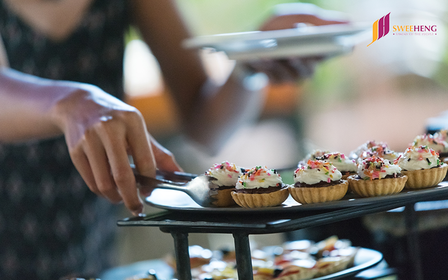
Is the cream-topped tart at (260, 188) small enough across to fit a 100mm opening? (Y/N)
Y
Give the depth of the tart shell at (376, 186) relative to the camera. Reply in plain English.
Estimated at 692mm.
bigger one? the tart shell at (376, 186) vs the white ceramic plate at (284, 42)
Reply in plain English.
I'd go with the white ceramic plate.
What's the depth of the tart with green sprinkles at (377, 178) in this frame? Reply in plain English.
711mm or so.
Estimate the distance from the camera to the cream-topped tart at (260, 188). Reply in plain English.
That's 720mm.
